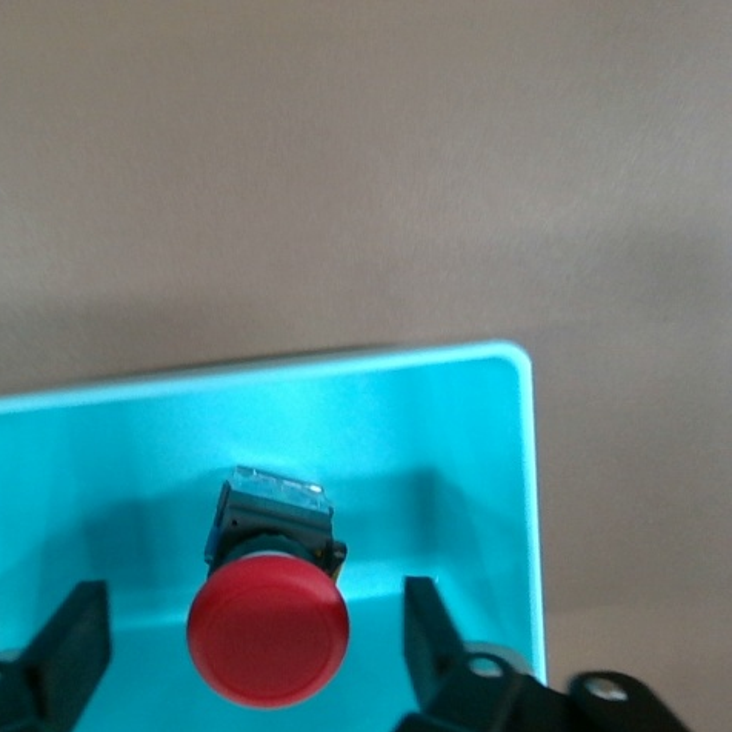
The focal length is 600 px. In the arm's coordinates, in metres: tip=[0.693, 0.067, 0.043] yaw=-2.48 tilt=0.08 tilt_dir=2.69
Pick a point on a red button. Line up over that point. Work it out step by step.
Red button: at (268, 634)
Where the gripper would land: (258, 601)
Offset right in the picture ≈ 0.003 m
Offset up in the picture ≈ 0.008 m (as if seen from straight overhead; perspective puts the point's pixel below the landing spot)
Picture right, in the arm's axes = (cos(yaw), sin(yaw)) = (cos(-2.48), sin(-2.48)) = (-0.789, -0.614)
Picture up, in the arm's axes = (-sin(yaw), cos(yaw)) = (0.614, -0.789)
Move = offset right × picture right + offset up × picture up = 0.003 × (-0.789, -0.614) + 0.008 × (0.614, -0.789) = (0.003, -0.008) m
Goal = tip + move = (0.693, 0.067) + (0.003, -0.008) = (0.696, 0.059) m
Length of the move = √(0.003² + (-0.008)²) = 0.009 m
Lined up to begin with (within 0.02 m)? 0.009 < 0.02, so yes
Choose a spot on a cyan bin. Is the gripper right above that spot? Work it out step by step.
Cyan bin: at (31, 479)
Where the gripper would land: (258, 601)
Offset right in the picture ≈ -0.066 m
Offset up in the picture ≈ 0.031 m
Picture right, in the arm's axes = (cos(yaw), sin(yaw)) = (cos(-2.48), sin(-2.48)) = (-0.789, -0.614)
Picture up, in the arm's axes = (-sin(yaw), cos(yaw)) = (0.614, -0.789)
Move = offset right × picture right + offset up × picture up = -0.066 × (-0.789, -0.614) + 0.031 × (0.614, -0.789) = (0.071, 0.016) m
Goal = tip + move = (0.693, 0.067) + (0.071, 0.016) = (0.764, 0.083) m
Length of the move = √(0.071² + 0.016²) = 0.073 m
Lined up (within 0.02 m)? 0.073 ≥ 0.02, so no
